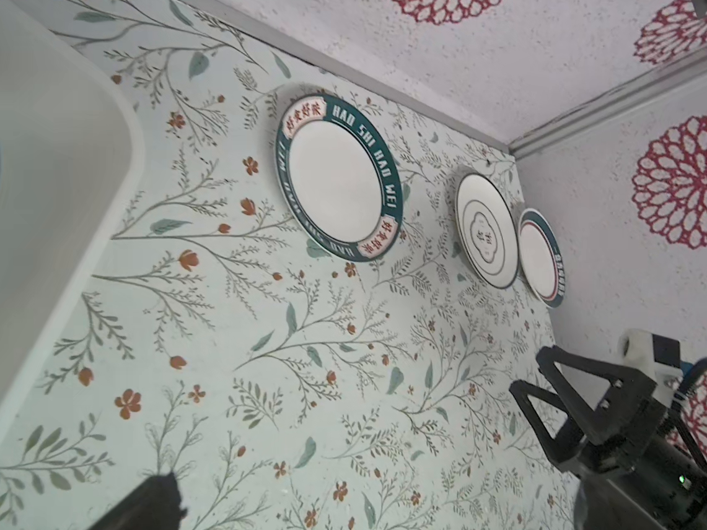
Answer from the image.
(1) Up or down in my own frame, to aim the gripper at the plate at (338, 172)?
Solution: down
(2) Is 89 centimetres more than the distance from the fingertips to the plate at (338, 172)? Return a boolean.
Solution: true
